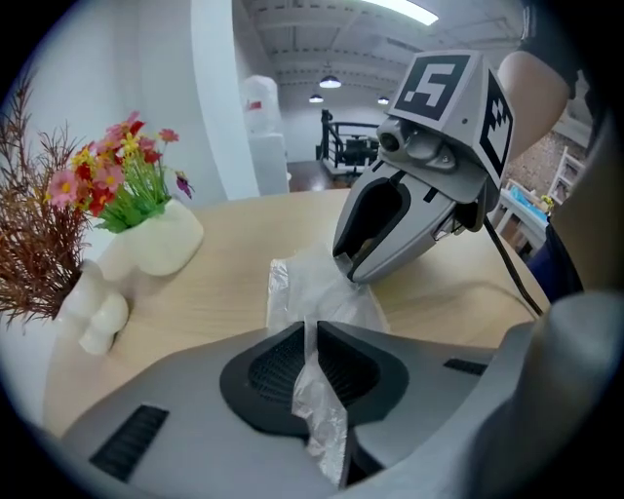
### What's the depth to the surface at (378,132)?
0.10m

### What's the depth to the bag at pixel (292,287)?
0.14m

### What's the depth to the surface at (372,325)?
0.12m

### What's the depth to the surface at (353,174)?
2.24m

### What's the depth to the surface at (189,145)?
0.43m

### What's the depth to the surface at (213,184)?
0.58m

